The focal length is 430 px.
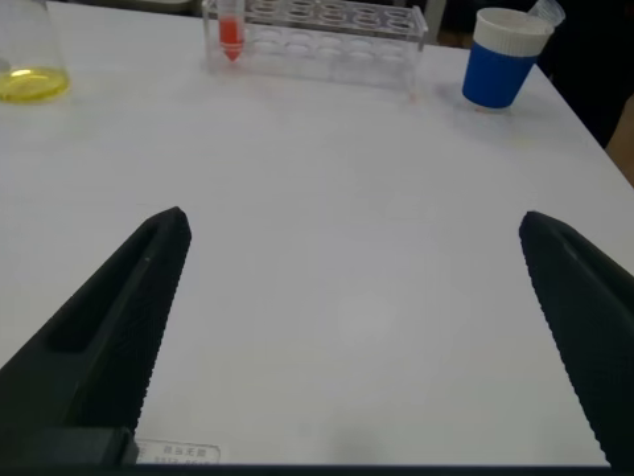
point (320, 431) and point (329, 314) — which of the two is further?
point (329, 314)

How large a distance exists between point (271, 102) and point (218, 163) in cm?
12.4

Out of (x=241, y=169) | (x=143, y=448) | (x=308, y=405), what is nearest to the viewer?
(x=143, y=448)

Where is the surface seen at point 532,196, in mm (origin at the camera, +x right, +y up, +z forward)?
(192, 37, 376)

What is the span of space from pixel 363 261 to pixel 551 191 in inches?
8.07

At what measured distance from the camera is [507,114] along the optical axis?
0.48m

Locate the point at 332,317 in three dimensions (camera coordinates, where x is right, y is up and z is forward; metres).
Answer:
(0.010, -0.050, 0.266)

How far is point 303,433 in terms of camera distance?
0.705 feet

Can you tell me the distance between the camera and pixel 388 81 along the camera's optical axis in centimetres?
51.0

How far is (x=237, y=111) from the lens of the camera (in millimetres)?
441

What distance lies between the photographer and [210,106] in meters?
0.44

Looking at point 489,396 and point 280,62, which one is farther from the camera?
point 280,62

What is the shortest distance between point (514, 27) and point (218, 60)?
33.3 cm

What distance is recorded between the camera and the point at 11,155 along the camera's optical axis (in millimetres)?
358

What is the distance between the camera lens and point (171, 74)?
0.49 m

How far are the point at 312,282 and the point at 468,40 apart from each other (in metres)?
3.03

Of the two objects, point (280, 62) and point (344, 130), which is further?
point (280, 62)

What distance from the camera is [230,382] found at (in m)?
0.23

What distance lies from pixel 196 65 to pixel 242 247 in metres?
0.31

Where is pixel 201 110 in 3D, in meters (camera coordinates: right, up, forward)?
(-0.117, 0.129, 0.437)

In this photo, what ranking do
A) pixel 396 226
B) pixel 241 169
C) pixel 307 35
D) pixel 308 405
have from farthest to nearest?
1. pixel 307 35
2. pixel 241 169
3. pixel 396 226
4. pixel 308 405

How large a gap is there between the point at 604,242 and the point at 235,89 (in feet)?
1.26

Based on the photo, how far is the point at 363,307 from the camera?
0.899 ft
